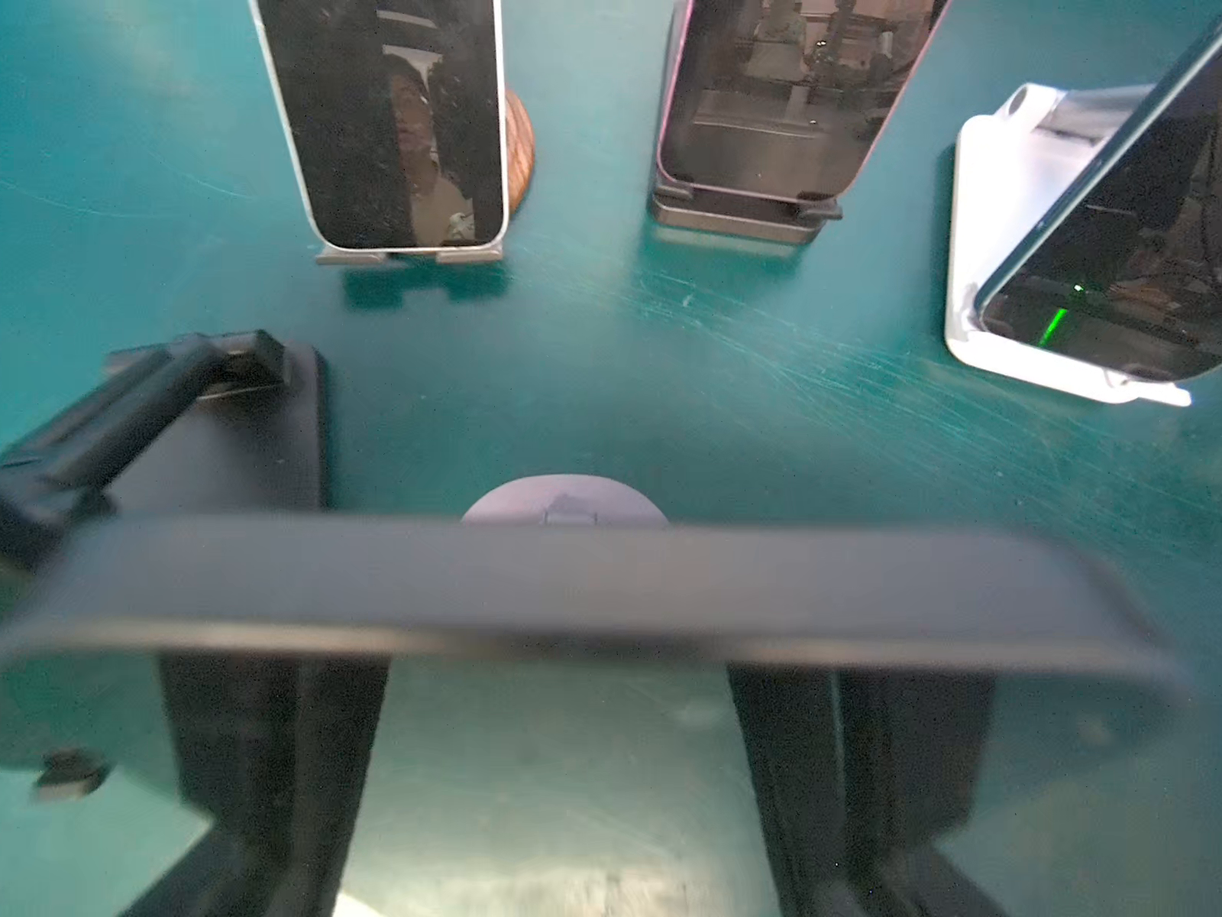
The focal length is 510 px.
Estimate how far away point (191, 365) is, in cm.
15.3
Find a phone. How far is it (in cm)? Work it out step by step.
Location: (383, 71)
Opposite edges: (285, 127), (503, 121)
Span in pixels = √((503 − 285)² + (127 − 121)²) = 218 px
Actual span ≈ 7.2 cm
Depth = focal length × actual span / span in pixels = 510 × 7.2 / 218 = 16.8 cm
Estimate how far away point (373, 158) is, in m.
0.178
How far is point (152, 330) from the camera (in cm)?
20.2
